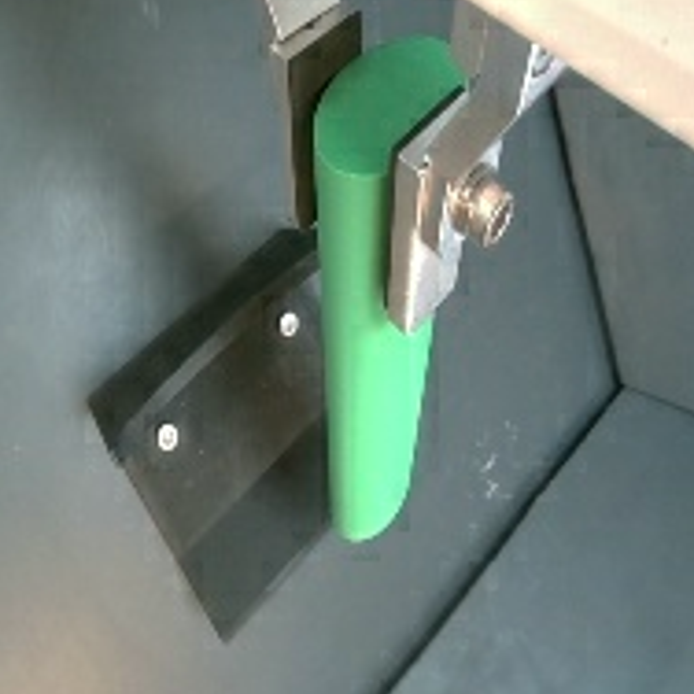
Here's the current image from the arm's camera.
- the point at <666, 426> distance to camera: 18 in.
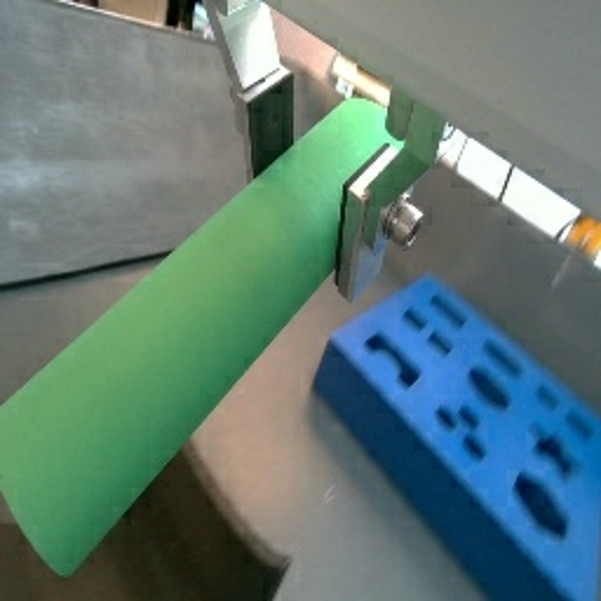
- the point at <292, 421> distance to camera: 13 in.
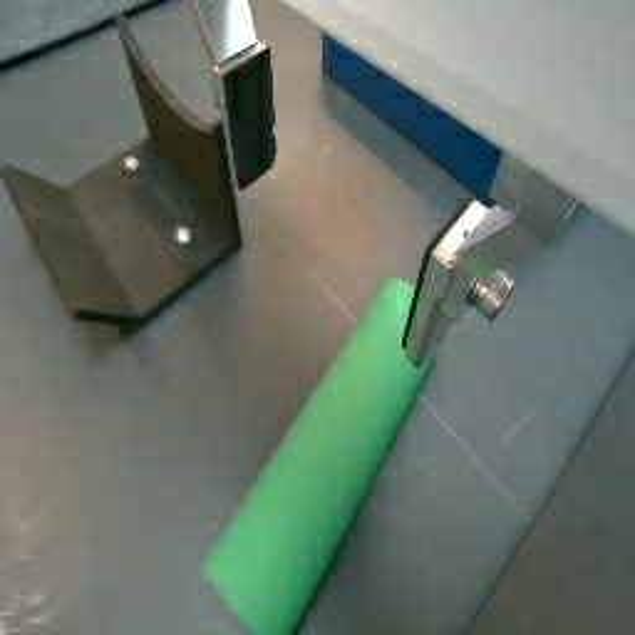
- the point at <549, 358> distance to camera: 9 in.
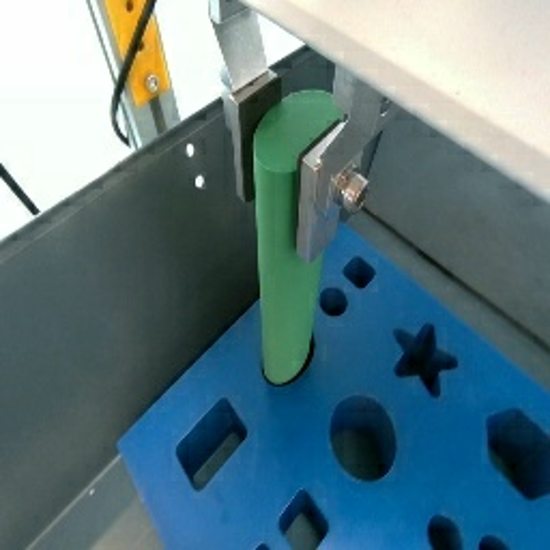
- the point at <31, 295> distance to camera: 8 in.
